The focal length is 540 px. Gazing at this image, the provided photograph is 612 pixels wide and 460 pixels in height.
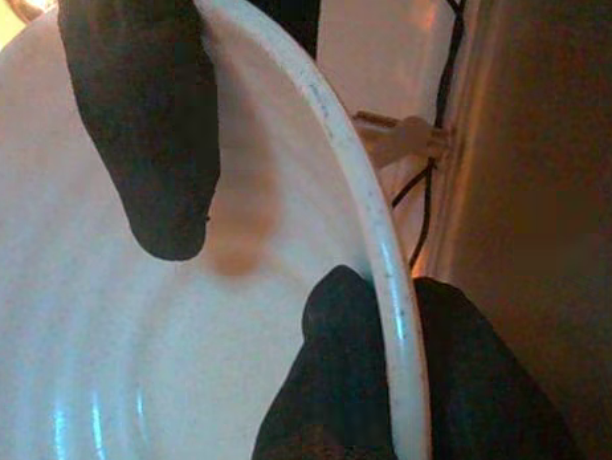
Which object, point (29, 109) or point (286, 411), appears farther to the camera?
point (29, 109)

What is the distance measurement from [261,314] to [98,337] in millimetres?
64

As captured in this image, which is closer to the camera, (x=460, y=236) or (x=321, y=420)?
(x=321, y=420)

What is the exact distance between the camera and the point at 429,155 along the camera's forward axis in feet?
1.53

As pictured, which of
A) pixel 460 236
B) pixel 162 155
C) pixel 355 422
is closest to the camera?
pixel 355 422

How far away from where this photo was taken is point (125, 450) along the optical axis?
0.524ft

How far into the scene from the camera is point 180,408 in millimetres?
153

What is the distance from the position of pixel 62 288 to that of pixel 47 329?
14mm

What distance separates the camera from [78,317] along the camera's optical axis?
0.17 metres

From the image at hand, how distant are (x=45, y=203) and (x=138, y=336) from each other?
0.155 ft

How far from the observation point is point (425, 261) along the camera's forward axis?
47.4 centimetres

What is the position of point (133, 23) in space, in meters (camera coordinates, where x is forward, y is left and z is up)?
(0.095, 0.029, 0.035)

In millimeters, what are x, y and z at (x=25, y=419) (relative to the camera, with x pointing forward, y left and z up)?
(166, 85, -58)

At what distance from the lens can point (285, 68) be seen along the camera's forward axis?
78 millimetres

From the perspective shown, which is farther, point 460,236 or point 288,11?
point 460,236

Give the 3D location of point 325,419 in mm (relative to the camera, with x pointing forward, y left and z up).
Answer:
(60, -2, -22)

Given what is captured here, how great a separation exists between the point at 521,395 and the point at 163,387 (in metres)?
0.12

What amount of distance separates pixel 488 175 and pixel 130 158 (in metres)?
0.37

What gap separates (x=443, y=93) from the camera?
0.52m

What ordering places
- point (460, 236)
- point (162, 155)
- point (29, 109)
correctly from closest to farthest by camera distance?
point (162, 155), point (29, 109), point (460, 236)

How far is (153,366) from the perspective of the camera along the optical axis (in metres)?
0.16

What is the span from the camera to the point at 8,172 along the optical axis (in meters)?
0.16

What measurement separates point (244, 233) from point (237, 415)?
4.7cm
